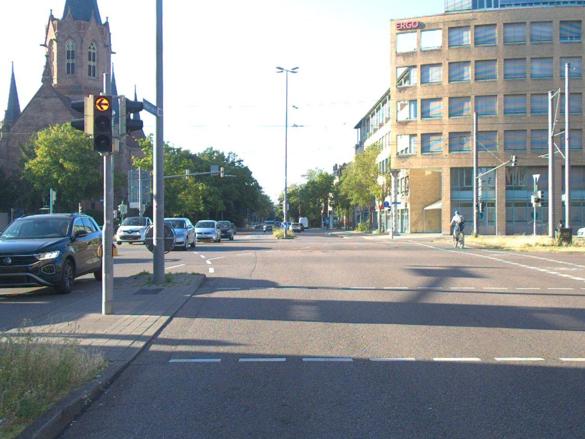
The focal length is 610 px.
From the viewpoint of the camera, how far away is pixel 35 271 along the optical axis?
1185cm

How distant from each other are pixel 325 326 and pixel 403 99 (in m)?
60.1

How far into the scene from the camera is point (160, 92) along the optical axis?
13.3 meters

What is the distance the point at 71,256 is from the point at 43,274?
72cm

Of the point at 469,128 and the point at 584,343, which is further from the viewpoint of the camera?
the point at 469,128

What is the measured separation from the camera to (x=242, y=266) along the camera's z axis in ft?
59.4

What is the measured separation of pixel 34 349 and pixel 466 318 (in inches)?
239

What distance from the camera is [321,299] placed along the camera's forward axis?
36.6 ft

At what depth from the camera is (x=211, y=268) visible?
57.2 feet

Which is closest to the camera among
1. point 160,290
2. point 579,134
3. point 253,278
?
point 160,290

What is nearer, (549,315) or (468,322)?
(468,322)

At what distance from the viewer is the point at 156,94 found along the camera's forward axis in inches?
521

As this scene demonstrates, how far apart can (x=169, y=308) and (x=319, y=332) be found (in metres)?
3.07

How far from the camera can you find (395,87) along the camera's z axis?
217 ft

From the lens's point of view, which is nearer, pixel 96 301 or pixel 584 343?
pixel 584 343

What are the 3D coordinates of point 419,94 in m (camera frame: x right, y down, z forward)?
(13.54, -12.74, 65.18)

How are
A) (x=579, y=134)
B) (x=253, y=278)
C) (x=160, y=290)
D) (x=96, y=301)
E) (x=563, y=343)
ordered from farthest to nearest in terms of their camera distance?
(x=579, y=134) → (x=253, y=278) → (x=160, y=290) → (x=96, y=301) → (x=563, y=343)

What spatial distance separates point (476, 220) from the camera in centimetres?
5934

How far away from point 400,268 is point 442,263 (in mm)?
2321

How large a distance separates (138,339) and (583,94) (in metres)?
64.4

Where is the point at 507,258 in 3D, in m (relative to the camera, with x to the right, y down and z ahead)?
(7.18, 1.25, 20.39)

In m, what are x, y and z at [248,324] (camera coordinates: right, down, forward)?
(-0.60, 1.39, 8.46)

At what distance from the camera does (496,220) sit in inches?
2494
